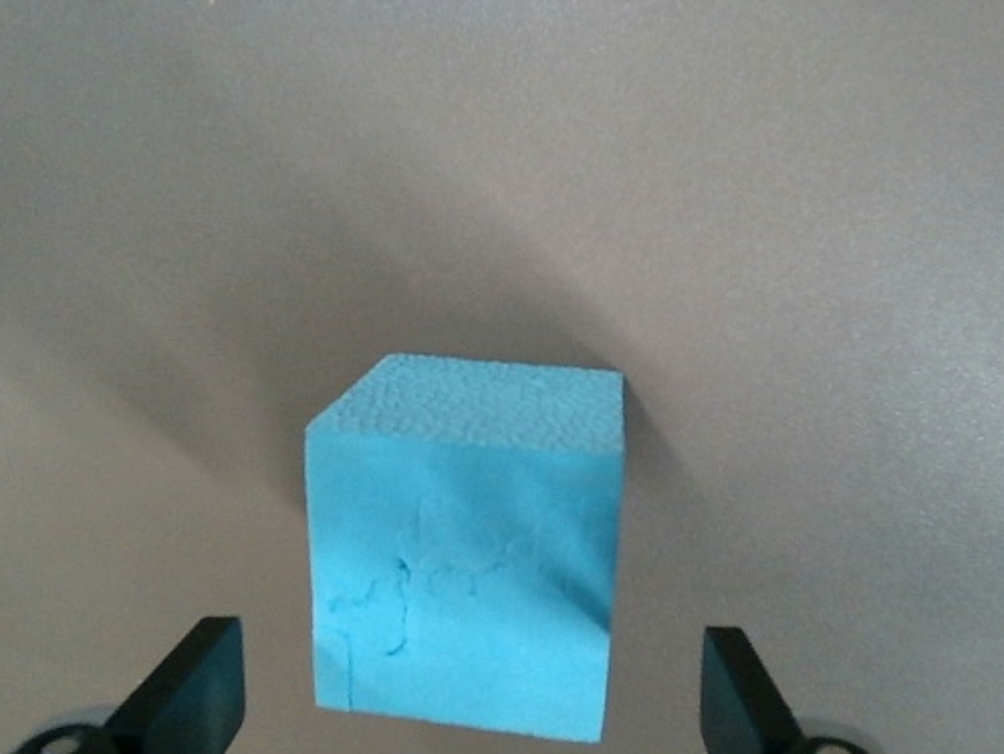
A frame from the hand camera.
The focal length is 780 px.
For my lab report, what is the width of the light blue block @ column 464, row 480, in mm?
About 57 mm.
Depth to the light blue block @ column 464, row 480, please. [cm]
About 14.1 cm.
